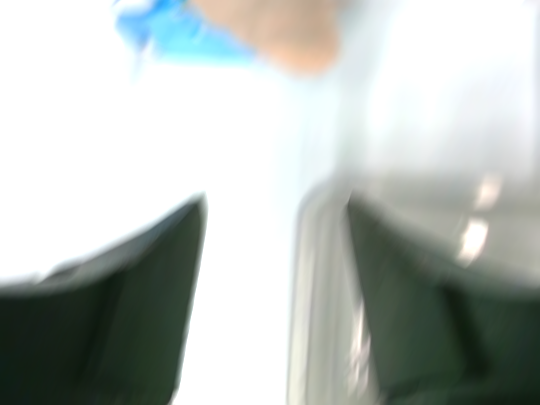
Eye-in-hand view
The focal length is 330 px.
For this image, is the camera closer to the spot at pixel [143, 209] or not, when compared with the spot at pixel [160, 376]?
nope
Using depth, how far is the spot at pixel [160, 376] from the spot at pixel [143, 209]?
~35.4 centimetres
